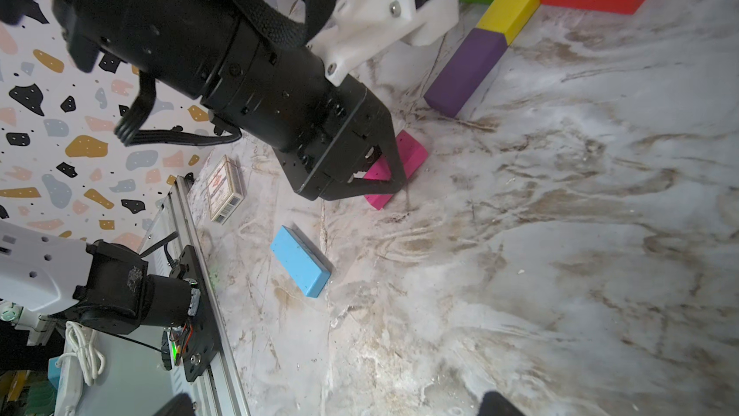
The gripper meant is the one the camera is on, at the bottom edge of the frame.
[request] From the wrist camera view, how far is the purple stem block at (465, 72) from the fingertips? Measure in inches.
[reply] 9.5
[request] right of the claw: the yellow block at (510, 5)?
[reply] yes
[request] Compute the distance along the gripper's forward axis from the finger tips to the yellow block at (510, 5). Measure in inches.
[reply] 8.3
